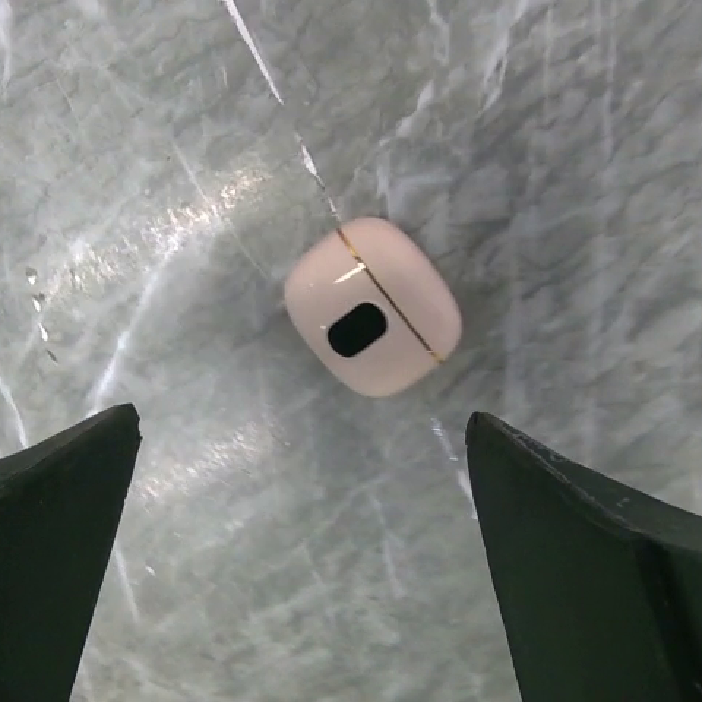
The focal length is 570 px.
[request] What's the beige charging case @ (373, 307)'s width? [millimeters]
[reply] My estimate is 44 mm.
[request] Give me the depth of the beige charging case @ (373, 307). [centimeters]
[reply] I'd say 17.0 cm.
